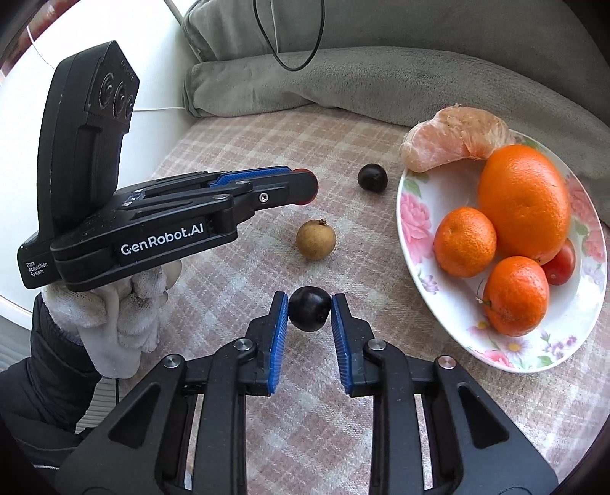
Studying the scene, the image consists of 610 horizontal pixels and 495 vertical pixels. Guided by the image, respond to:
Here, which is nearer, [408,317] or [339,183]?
[408,317]

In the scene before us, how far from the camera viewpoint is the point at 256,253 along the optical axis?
189 millimetres

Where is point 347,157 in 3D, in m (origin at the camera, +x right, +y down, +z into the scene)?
(0.039, -0.076, 0.205)

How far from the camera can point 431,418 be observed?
2.04 inches

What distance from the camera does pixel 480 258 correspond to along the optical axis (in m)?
0.090

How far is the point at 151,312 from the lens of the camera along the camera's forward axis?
0.391 feet

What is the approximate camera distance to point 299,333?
149 millimetres

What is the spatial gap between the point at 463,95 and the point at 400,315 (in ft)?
0.609

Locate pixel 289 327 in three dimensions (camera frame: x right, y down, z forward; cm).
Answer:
(-1.1, 6.0, 15.3)

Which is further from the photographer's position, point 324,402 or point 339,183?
point 339,183

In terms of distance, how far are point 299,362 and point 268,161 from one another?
194mm

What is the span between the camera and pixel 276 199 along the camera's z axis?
124 millimetres

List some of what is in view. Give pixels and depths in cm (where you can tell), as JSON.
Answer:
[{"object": "dark plum", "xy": [309, 314], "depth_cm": 11.6}, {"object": "flowered plate", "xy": [427, 274], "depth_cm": 11.1}, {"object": "small tomato", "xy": [561, 263]}, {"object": "brown longan", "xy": [315, 240], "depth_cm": 15.0}]

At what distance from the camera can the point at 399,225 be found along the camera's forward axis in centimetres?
12.4

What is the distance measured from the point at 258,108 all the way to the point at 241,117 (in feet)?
0.136

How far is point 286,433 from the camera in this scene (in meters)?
0.114

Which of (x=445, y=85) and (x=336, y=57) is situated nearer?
(x=445, y=85)

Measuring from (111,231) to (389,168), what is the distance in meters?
0.195
